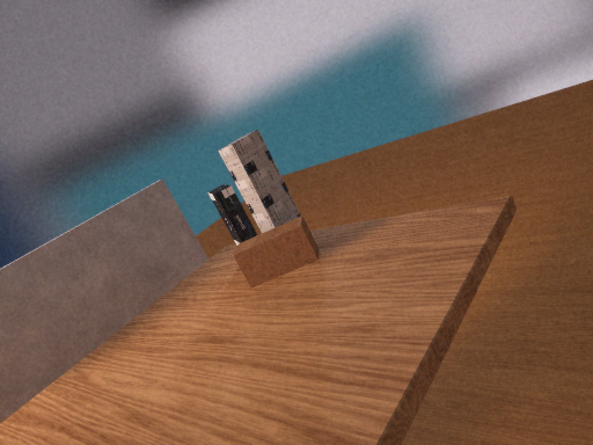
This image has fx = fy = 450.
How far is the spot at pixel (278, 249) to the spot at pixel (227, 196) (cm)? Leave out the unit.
20
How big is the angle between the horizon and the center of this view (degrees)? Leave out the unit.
16
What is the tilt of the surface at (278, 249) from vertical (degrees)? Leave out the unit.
0
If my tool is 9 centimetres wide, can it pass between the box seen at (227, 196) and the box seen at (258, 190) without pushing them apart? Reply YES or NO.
NO
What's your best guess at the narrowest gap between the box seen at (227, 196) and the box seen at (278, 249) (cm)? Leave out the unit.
7
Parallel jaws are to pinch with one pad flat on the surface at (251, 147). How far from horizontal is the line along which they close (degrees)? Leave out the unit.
0
